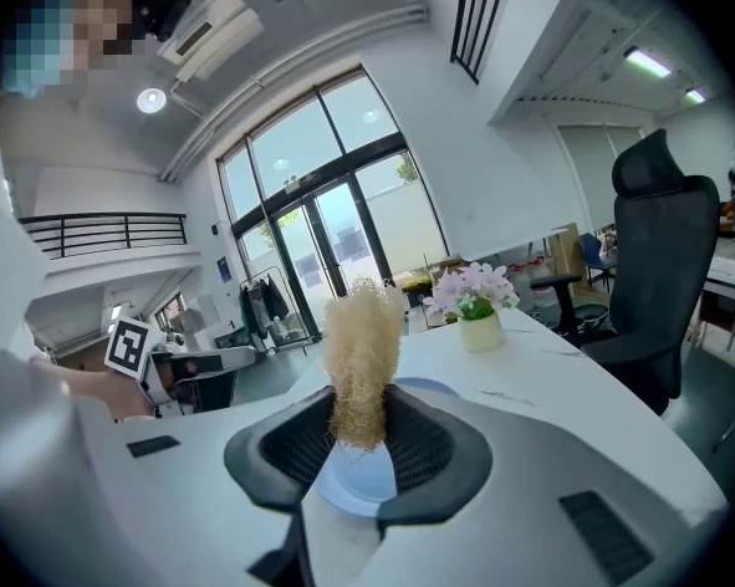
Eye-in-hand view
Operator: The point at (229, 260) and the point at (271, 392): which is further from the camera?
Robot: the point at (229, 260)
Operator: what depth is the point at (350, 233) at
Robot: 2.82 metres
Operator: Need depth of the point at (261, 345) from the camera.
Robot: 3.26 metres
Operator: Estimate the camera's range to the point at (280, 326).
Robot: 3.54 metres
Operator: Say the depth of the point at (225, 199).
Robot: 3.08 metres
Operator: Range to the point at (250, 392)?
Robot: 2.11 metres
